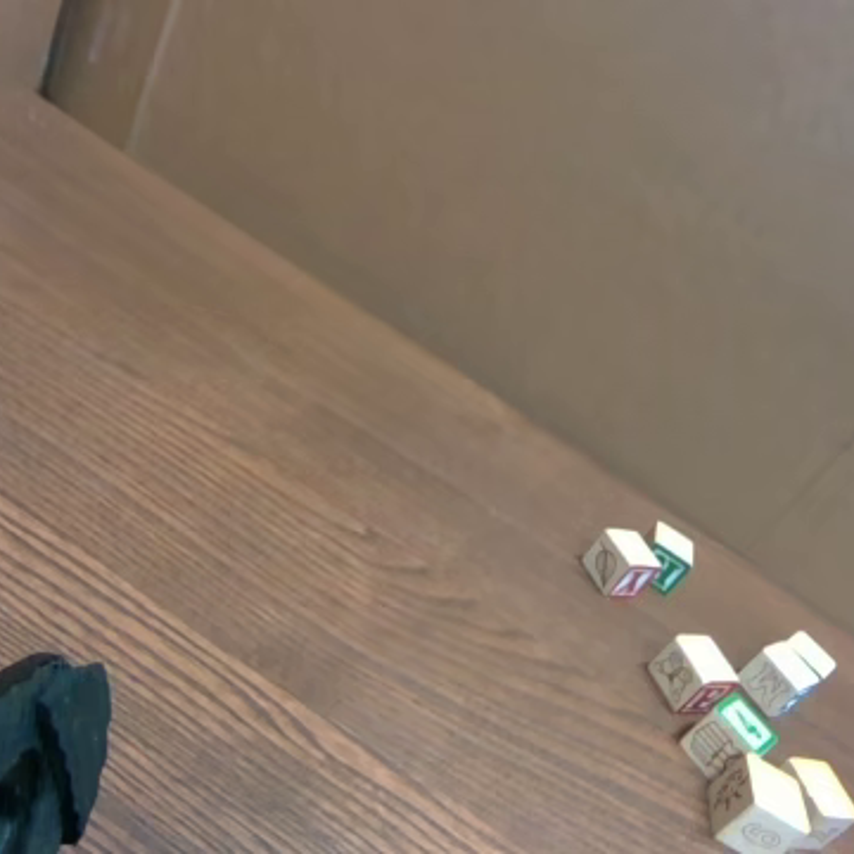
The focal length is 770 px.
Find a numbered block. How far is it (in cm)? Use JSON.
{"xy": [617, 561], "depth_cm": 47.1}
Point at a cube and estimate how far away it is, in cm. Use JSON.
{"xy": [691, 672], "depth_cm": 41.2}
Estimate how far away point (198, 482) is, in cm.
37.1
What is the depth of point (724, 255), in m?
0.56
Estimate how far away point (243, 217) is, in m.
0.69
